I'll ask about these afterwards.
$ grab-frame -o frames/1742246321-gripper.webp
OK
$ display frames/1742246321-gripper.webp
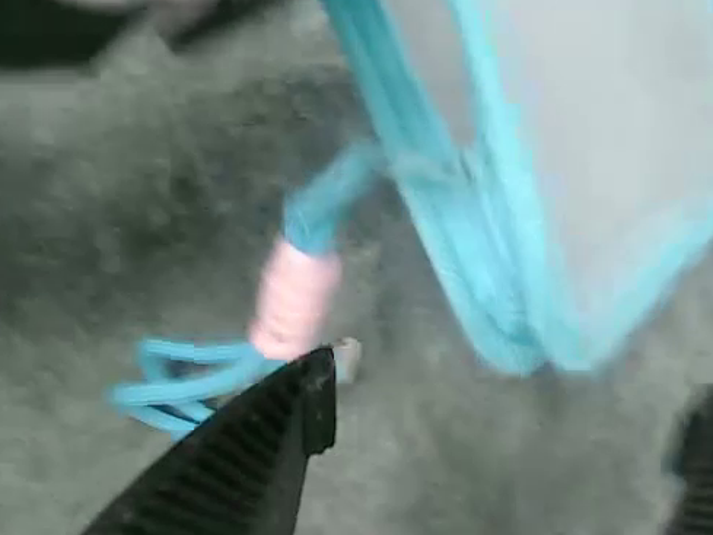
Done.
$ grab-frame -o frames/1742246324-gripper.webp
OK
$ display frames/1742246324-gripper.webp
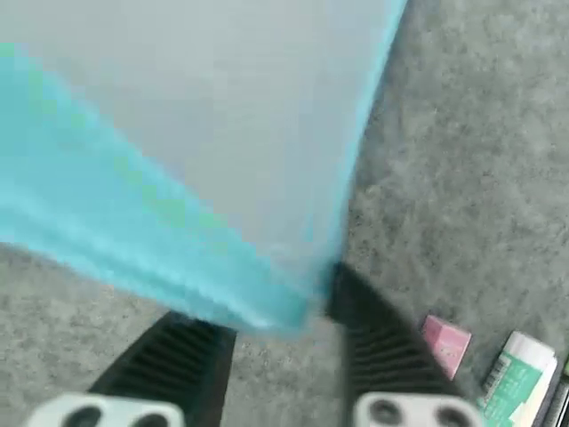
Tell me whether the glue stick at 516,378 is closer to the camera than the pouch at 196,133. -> No
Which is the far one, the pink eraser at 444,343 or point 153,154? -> The pink eraser at 444,343
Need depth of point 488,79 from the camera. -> 200 mm
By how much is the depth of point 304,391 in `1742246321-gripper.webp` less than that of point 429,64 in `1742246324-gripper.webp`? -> 78 mm
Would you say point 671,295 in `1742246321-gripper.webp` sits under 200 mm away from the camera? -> No
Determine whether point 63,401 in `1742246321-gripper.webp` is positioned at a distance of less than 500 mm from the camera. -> Yes
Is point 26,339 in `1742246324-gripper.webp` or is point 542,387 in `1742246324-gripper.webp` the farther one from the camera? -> Point 542,387 in `1742246324-gripper.webp`
